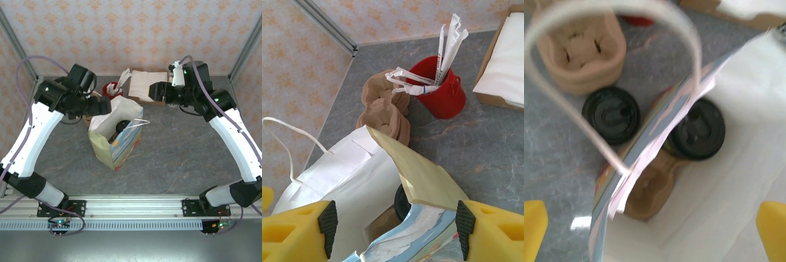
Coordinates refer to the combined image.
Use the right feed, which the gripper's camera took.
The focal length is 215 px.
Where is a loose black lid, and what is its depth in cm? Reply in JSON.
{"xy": [611, 114], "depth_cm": 34.3}
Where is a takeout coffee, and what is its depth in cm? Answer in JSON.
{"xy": [696, 129], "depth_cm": 28.6}
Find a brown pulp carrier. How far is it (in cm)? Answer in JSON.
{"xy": [647, 191], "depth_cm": 38.2}
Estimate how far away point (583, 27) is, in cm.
29.9
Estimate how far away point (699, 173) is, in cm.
34.2
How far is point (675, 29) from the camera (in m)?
0.41
